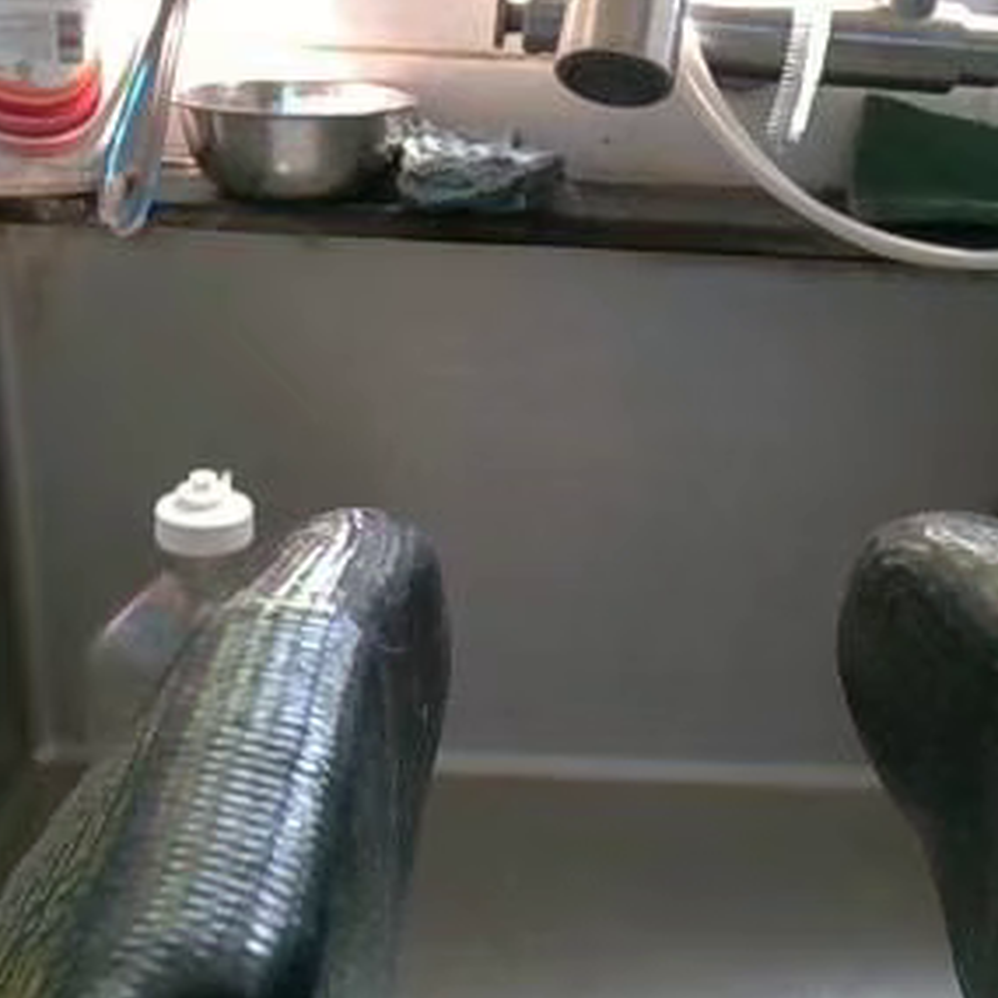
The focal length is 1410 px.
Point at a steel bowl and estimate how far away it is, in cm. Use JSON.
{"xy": [260, 138], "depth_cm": 47.9}
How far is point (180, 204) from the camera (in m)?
0.489
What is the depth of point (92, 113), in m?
0.473
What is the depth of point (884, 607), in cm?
9.6
